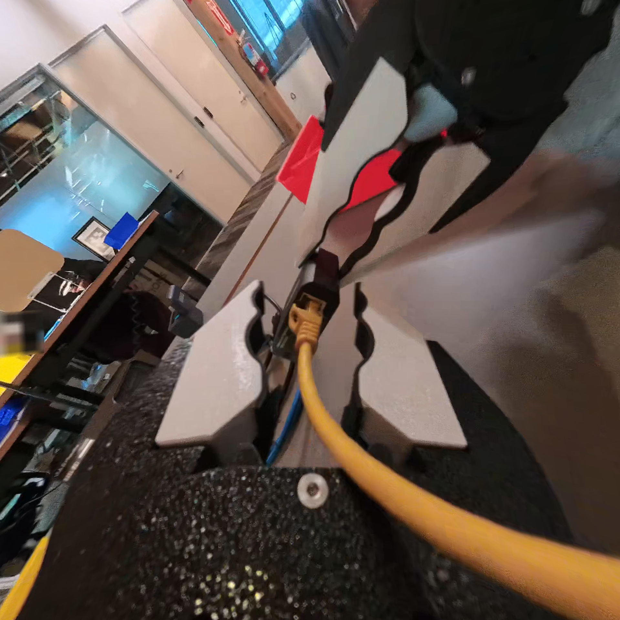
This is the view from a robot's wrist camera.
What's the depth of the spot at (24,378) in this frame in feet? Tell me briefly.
I'd estimate 3.9 ft.
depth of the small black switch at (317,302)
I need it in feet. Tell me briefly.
Maybe 0.4 ft.
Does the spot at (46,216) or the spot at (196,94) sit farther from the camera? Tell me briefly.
I think the spot at (196,94).
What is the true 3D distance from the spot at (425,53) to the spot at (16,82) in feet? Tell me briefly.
roughly 14.8 ft
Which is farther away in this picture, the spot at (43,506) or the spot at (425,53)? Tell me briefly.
The farther one is the spot at (43,506).
